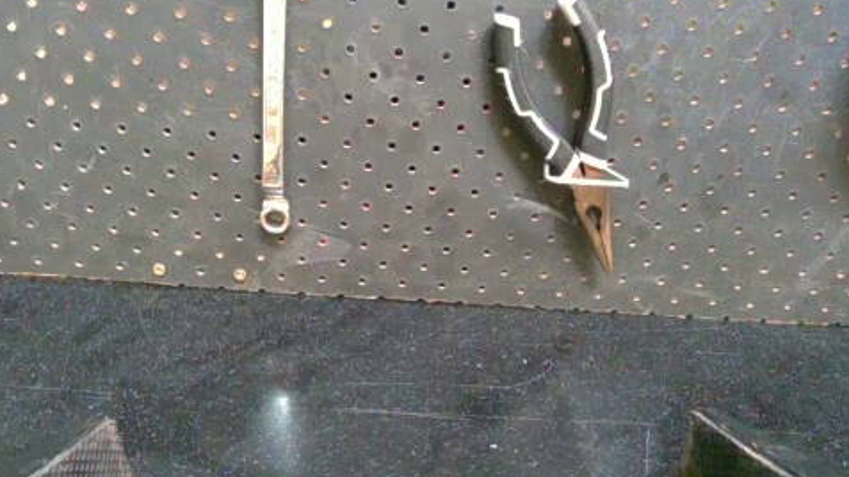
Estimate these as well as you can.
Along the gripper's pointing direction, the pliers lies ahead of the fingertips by 9.7 in.
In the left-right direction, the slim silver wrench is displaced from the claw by 3.2 in left.
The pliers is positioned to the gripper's right.
